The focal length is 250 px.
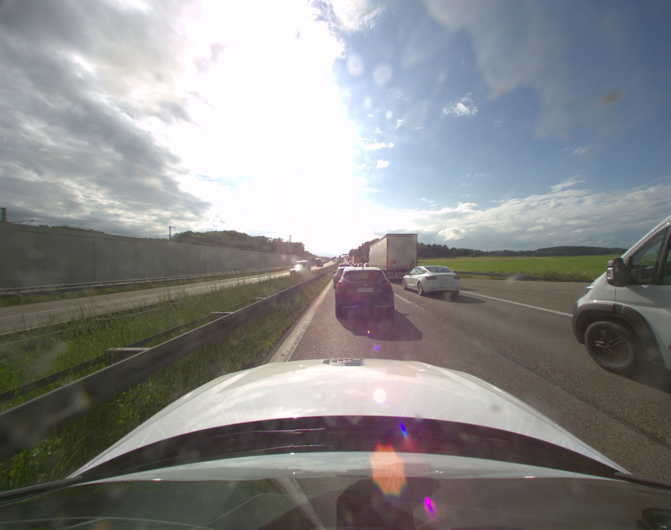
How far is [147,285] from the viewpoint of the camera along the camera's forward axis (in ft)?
78.7

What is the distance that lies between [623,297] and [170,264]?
43.0 m

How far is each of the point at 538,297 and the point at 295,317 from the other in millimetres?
10602

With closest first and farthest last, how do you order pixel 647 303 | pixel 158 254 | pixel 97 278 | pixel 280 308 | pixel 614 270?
pixel 647 303, pixel 614 270, pixel 280 308, pixel 97 278, pixel 158 254

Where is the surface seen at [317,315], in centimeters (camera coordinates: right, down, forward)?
(-69, 157, 770)

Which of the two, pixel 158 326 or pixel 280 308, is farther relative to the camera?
pixel 280 308

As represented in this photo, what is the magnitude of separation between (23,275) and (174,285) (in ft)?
33.5

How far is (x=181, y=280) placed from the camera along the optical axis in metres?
29.1

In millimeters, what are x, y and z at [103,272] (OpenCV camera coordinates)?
(-24452, 939, 25988)

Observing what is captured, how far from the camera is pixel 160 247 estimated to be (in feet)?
112

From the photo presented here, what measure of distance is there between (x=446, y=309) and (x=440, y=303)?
3.67ft

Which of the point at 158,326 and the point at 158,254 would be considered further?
the point at 158,254

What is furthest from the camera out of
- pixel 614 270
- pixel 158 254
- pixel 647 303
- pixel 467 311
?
pixel 158 254

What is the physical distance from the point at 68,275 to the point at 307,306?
87.7ft

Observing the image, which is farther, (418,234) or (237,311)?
(418,234)

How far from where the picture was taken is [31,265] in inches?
789

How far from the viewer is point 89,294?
18293mm

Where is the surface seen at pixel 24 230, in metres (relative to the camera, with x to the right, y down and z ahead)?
(-24.64, -2.52, 19.59)

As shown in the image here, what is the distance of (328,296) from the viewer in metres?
12.3

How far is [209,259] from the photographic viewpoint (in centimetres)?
4646

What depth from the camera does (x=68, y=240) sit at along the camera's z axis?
22748mm

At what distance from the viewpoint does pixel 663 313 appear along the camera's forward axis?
2.88m

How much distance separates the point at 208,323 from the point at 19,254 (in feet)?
88.5
